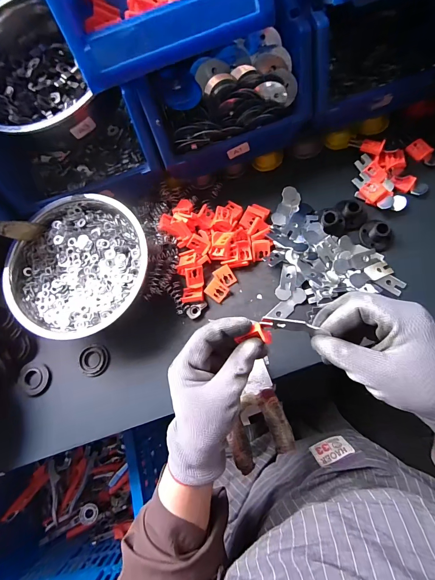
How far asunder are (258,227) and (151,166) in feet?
0.542

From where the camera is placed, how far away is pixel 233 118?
0.368 m

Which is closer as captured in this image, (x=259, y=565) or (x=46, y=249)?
(x=259, y=565)

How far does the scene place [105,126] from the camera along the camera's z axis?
1.450 ft

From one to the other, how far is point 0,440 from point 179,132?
19.12 inches

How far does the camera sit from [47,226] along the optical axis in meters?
0.398

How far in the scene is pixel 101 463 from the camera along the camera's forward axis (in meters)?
0.874

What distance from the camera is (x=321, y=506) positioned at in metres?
0.273

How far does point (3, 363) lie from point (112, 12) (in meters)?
0.456

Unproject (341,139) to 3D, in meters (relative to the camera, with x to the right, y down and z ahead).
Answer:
(0.186, -0.226, 0.435)

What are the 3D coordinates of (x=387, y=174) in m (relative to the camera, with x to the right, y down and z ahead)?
(0.242, -0.164, 0.412)

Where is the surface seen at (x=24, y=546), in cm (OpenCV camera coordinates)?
(-50.6, 67.1, 76.1)

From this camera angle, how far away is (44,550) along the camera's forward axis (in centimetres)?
77.2

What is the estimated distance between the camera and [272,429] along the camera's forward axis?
13.26 inches

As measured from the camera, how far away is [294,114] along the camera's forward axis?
1.235 ft

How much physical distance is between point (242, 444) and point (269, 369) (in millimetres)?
94

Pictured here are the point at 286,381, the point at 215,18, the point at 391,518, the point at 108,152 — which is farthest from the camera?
the point at 286,381

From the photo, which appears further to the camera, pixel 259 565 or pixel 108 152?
pixel 108 152

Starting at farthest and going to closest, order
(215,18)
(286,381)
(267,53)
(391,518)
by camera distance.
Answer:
1. (286,381)
2. (267,53)
3. (215,18)
4. (391,518)

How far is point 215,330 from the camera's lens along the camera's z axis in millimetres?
251

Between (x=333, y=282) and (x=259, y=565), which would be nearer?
(x=259, y=565)

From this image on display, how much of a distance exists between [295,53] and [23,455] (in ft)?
2.016

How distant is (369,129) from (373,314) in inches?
13.39
